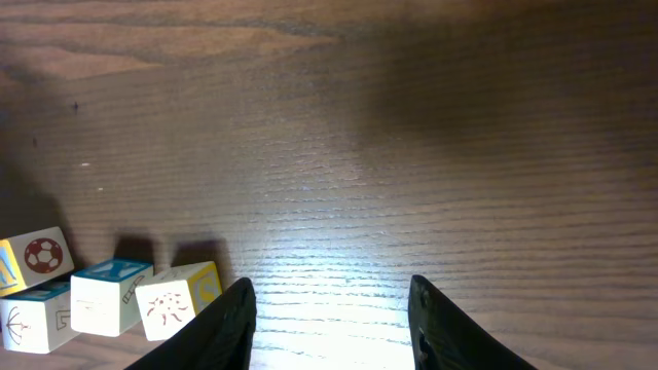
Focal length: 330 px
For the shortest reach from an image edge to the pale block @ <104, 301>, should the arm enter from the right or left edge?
left

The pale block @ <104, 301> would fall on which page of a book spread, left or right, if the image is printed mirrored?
right

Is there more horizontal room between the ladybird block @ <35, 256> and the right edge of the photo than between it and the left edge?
yes

